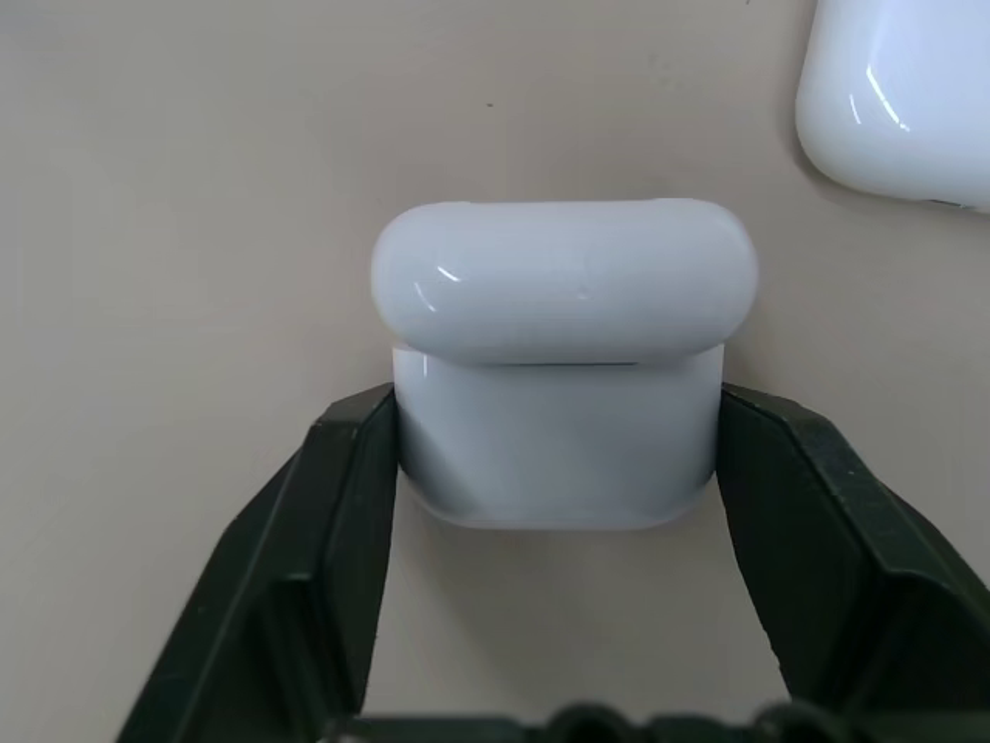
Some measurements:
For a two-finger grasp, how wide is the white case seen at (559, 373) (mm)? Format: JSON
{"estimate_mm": 46}
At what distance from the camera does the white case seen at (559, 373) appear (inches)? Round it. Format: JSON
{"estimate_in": 3}
